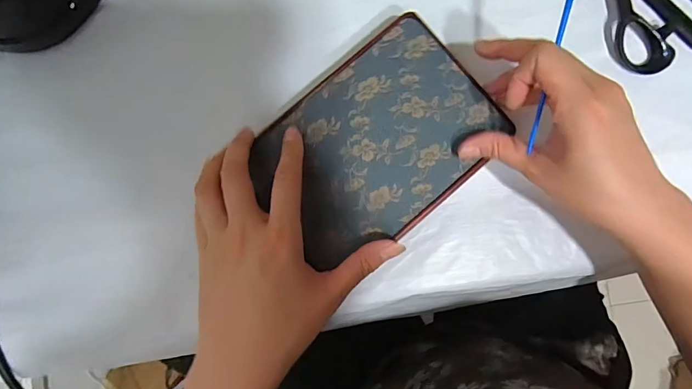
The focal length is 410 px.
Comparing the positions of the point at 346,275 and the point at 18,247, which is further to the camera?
the point at 18,247

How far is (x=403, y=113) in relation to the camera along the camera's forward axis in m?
0.307

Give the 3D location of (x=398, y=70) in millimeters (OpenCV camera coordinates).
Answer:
(40, -95, 306)

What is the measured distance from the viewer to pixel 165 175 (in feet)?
1.156

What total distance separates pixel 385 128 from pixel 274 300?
0.477 ft

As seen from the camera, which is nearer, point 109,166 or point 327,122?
point 327,122

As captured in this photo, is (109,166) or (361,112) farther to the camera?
(109,166)

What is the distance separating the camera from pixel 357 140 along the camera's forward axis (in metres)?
0.308

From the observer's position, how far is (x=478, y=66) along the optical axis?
313mm

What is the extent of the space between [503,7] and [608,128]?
152 mm

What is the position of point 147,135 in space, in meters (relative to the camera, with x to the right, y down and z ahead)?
(-0.161, -0.049, 0.344)

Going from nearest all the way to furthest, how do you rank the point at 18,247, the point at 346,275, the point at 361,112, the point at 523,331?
the point at 346,275
the point at 361,112
the point at 18,247
the point at 523,331

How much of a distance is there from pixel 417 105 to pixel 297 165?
103 mm

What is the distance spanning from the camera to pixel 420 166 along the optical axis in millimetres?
305

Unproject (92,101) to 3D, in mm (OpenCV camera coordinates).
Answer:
(-201, -75, 338)

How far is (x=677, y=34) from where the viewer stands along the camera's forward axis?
321 mm

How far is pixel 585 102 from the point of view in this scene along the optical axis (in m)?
0.226

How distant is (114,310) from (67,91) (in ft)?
0.590

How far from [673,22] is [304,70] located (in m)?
0.313

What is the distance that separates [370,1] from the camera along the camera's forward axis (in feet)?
1.094

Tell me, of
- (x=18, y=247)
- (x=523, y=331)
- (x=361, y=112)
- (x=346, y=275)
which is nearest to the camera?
(x=346, y=275)

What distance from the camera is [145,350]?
35.0 cm

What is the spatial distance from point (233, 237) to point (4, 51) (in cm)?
25.3
